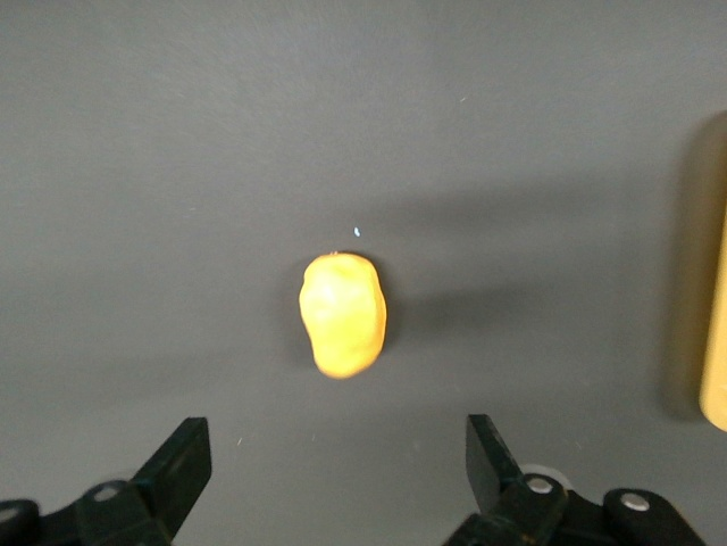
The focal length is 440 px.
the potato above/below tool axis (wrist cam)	up: 0.9 inches
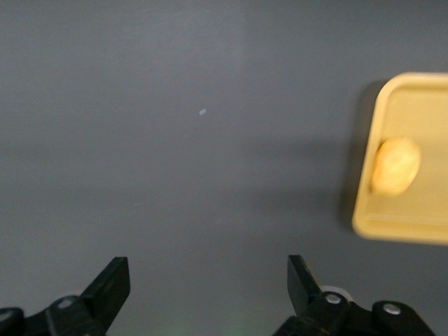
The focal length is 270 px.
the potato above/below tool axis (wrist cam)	up: 2.0 inches
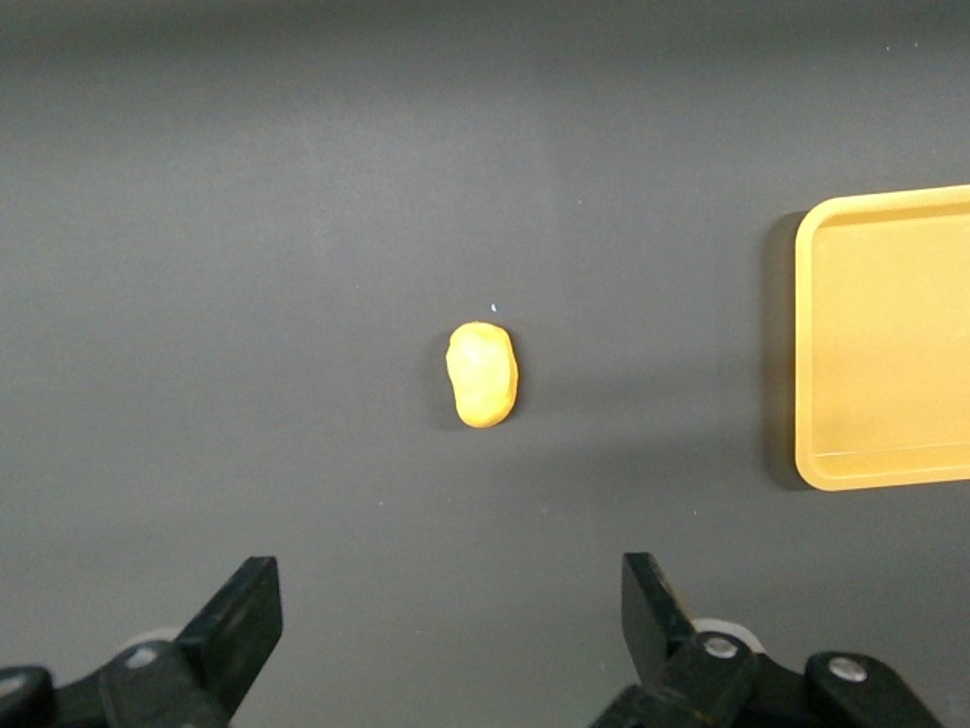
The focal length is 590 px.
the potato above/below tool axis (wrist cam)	up: 1.1 inches
